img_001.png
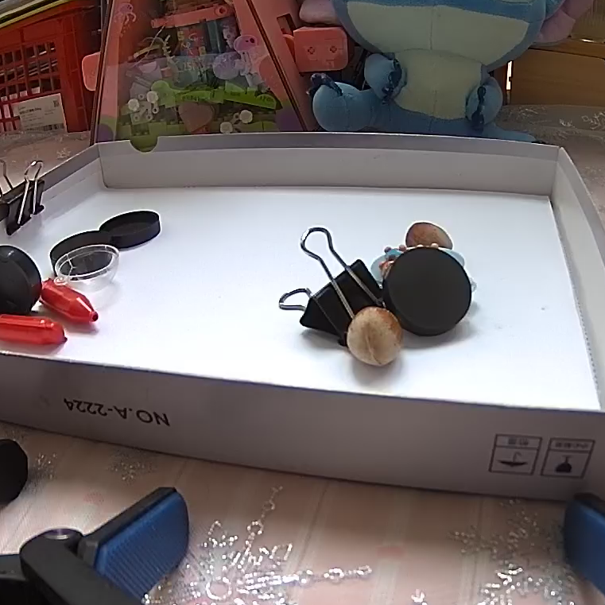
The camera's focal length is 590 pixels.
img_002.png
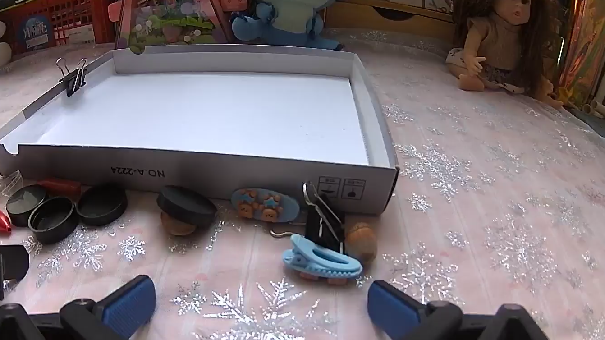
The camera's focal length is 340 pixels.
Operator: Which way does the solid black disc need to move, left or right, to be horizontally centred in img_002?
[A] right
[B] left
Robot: [A]
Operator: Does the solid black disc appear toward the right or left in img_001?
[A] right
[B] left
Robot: [A]
